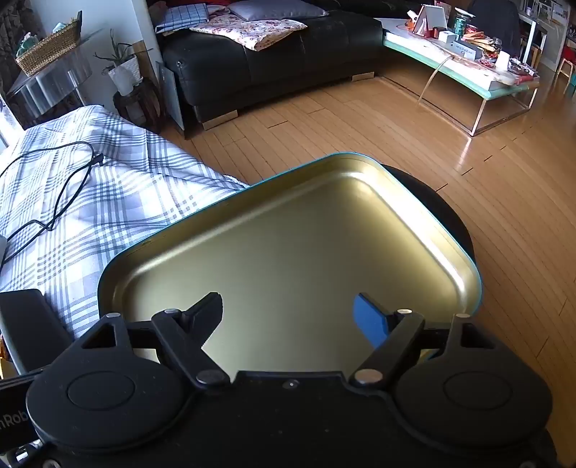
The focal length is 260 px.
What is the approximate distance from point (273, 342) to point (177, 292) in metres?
0.100

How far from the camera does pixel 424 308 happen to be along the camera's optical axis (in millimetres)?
208

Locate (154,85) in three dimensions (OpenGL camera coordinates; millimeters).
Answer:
(-610, 673, -969)

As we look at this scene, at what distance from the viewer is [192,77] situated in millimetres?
794

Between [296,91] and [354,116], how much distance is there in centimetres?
33.0

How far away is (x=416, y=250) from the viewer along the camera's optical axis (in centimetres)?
23.8

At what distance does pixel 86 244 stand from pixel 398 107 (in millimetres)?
1241

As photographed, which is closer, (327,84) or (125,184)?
(125,184)

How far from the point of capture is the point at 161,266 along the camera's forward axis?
9.61 inches

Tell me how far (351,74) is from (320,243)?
125.3 cm

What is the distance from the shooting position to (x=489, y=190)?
76.7 centimetres

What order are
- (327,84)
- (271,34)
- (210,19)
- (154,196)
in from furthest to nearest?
1. (327,84)
2. (210,19)
3. (271,34)
4. (154,196)

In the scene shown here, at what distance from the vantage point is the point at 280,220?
266 millimetres

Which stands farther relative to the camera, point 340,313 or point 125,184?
point 125,184

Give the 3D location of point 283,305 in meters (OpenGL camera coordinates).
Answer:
(-0.006, -0.059, -0.220)

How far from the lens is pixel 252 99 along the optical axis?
1.020 metres

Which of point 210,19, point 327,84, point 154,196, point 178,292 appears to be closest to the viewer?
point 178,292

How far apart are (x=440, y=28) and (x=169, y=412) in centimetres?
154.7

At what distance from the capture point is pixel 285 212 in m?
0.271

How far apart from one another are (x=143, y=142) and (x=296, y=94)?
90.8 centimetres

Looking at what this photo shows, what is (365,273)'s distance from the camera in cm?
23.2

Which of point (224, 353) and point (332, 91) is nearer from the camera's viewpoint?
point (224, 353)

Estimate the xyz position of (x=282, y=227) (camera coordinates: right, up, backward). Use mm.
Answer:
(-8, 7, -262)
